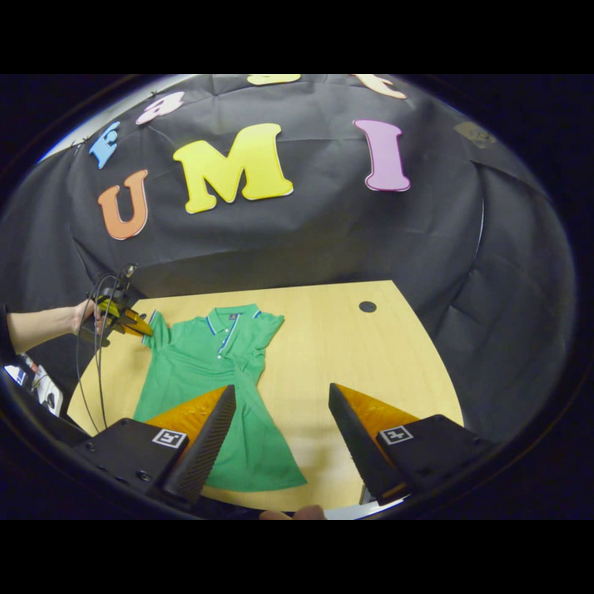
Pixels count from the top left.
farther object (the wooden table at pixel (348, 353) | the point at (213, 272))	point at (213, 272)
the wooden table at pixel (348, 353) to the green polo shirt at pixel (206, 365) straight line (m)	0.35
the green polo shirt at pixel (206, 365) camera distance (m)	0.42
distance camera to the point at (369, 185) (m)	0.47
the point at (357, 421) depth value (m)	0.09
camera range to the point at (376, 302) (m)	0.59
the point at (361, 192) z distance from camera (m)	0.49
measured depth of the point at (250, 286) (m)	0.72
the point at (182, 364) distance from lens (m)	0.41
